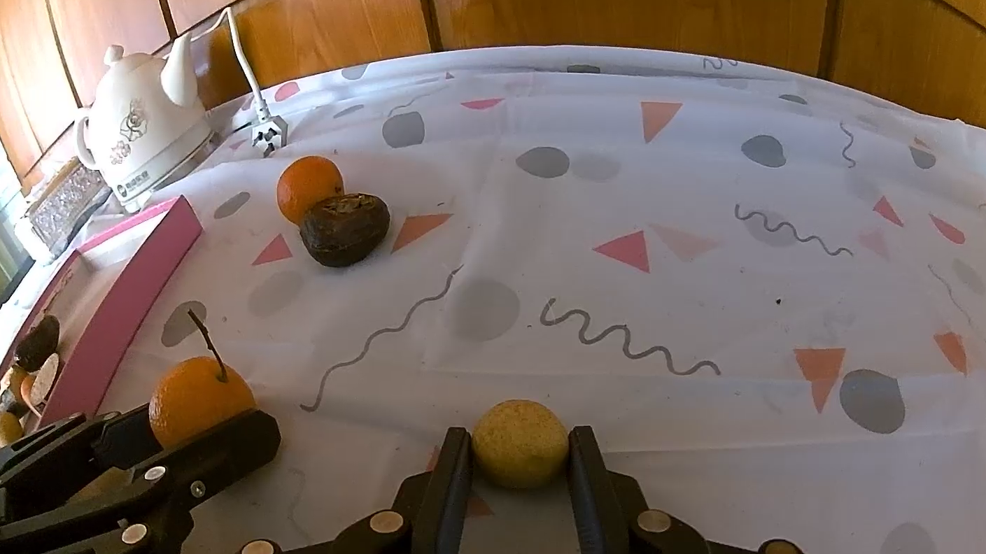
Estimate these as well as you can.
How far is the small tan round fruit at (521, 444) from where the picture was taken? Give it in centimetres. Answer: 10.8
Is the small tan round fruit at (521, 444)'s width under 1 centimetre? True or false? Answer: False.
